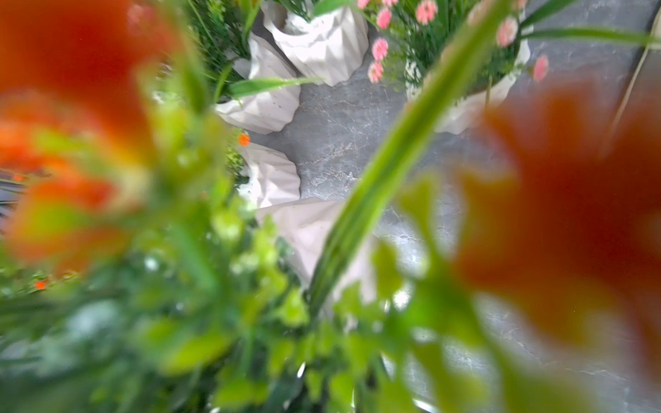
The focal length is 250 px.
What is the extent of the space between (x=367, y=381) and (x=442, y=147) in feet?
0.779

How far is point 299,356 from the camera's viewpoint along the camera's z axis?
7.0 cm

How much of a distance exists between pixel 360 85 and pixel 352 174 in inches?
3.76

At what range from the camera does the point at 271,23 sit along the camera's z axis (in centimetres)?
22.5

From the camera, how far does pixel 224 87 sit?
21.8 centimetres

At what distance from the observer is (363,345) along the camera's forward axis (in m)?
0.068

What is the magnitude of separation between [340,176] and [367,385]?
23.7 centimetres

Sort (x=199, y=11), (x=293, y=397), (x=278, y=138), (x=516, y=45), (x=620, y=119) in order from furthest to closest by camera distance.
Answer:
(x=278, y=138) → (x=620, y=119) → (x=199, y=11) → (x=516, y=45) → (x=293, y=397)

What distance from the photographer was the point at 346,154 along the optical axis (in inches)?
11.29

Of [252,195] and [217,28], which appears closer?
[217,28]

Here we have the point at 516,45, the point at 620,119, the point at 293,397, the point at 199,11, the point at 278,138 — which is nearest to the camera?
the point at 293,397

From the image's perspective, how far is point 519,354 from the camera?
0.237 meters

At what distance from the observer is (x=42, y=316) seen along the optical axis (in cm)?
5.6

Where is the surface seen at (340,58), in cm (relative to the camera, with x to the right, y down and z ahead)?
(1.1, -13.8, 24.3)

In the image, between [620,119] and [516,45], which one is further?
[620,119]

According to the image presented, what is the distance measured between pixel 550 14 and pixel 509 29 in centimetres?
6.3

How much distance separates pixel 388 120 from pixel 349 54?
0.075 metres

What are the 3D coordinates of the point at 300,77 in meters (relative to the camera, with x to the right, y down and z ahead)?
(-0.036, -0.149, 0.303)

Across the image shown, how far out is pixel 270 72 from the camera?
24.8 cm

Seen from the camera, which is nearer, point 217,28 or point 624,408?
point 217,28

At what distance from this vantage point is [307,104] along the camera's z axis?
30.1cm

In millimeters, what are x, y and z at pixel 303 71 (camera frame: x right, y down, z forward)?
(-28, -136, 265)

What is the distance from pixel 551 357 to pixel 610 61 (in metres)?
0.253
